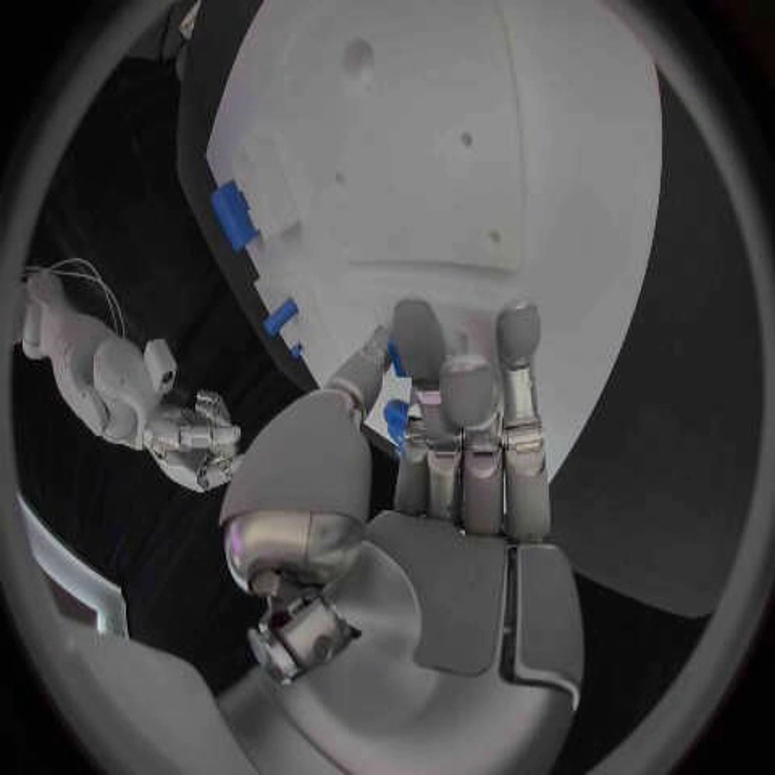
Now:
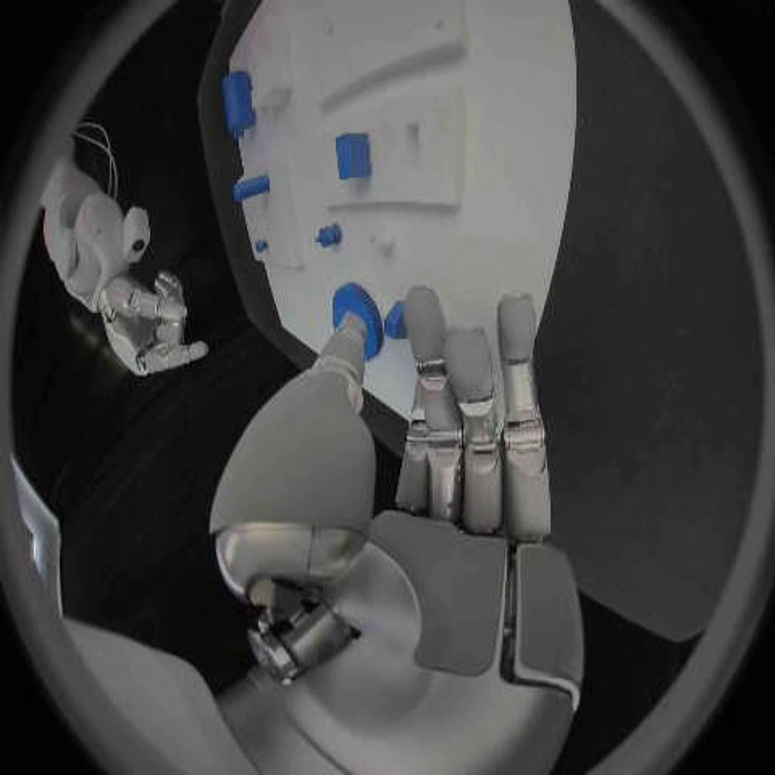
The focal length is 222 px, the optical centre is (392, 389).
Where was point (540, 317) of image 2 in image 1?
[567, 449]
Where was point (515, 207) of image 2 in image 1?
[555, 387]
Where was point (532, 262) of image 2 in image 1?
[564, 421]
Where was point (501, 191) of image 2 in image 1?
[543, 374]
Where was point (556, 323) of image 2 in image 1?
[580, 450]
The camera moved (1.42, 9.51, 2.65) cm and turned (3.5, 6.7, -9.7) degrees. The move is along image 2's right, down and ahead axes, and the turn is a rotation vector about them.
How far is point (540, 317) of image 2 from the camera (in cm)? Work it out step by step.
In image 1: (567, 449)
Lens distortion: too large to triangulate
Depth ≈ 11.0 cm
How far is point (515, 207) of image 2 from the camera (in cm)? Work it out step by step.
In image 1: (555, 387)
Lens distortion: too large to triangulate
Depth ≈ 8.8 cm
